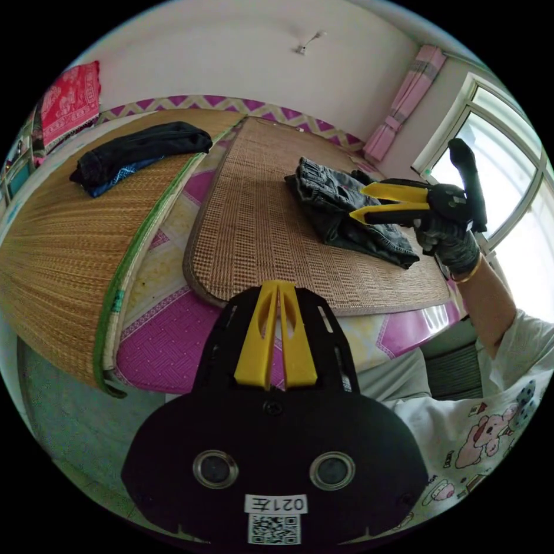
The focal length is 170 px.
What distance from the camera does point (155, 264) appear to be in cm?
21.3

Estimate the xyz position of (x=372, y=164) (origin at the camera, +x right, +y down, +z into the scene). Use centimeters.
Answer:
(111.2, -132.3, 148.8)

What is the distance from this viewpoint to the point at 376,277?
0.34 meters

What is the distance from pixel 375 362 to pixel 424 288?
0.36m

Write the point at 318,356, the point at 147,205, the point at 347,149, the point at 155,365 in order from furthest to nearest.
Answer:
the point at 347,149
the point at 147,205
the point at 155,365
the point at 318,356

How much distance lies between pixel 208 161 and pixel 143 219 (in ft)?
1.03

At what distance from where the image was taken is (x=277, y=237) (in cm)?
30.4

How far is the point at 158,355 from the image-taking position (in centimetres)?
15.6

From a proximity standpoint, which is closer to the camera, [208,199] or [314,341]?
[314,341]

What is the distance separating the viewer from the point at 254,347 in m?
0.07

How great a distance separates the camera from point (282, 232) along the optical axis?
31.5 cm

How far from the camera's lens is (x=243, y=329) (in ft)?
0.27

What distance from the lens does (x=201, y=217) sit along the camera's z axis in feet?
0.88

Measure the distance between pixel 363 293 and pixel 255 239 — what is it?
0.23 meters

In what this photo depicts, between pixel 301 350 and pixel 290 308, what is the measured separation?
32mm

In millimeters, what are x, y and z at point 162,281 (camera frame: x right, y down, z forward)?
(-162, 5, 204)

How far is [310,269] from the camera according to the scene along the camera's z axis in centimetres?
28.8

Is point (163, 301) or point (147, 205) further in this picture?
point (147, 205)

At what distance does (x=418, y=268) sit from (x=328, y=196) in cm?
43.8

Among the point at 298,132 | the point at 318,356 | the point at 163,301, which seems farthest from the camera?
the point at 298,132

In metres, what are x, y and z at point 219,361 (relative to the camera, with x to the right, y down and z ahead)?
(-0.026, 0.038, 0.066)

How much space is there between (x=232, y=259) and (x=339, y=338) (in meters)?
0.20

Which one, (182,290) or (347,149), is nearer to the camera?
(182,290)
